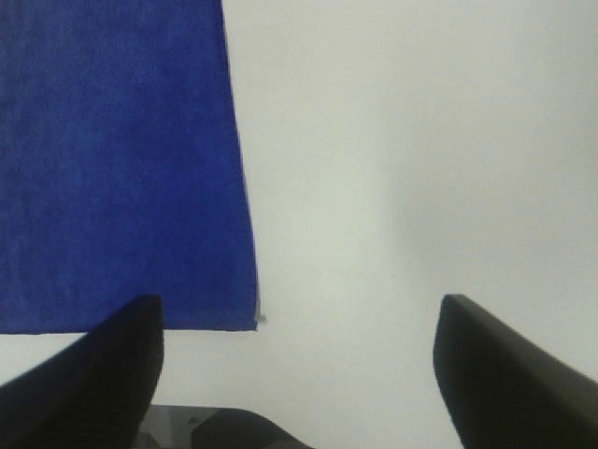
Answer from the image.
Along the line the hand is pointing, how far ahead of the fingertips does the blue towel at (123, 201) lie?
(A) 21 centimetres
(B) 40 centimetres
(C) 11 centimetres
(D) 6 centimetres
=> A
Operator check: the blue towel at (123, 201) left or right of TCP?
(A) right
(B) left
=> B
